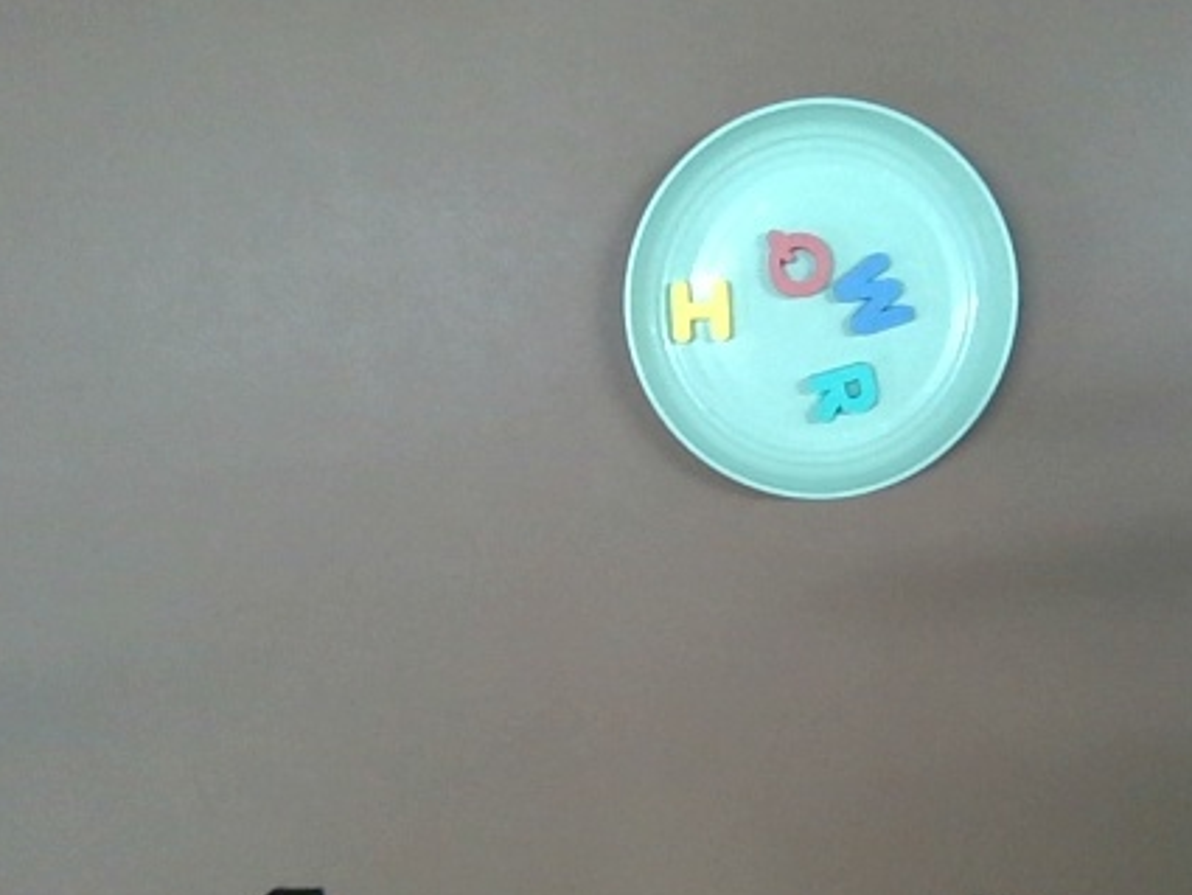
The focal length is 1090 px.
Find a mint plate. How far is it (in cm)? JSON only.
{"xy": [739, 436], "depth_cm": 58.2}
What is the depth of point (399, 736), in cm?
62.8
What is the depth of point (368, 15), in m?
0.556
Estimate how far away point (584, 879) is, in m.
0.642
